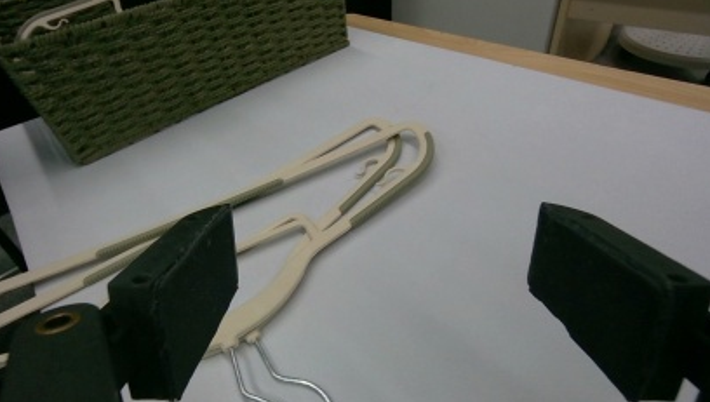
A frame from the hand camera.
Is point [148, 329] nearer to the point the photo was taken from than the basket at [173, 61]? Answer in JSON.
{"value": true}
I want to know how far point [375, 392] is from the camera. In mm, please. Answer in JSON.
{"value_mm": 190}
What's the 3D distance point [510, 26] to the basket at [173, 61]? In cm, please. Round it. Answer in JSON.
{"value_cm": 139}
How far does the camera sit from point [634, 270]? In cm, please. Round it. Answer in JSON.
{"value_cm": 7}
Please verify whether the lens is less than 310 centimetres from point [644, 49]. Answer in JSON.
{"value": true}
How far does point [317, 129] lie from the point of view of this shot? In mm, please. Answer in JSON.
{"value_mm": 381}
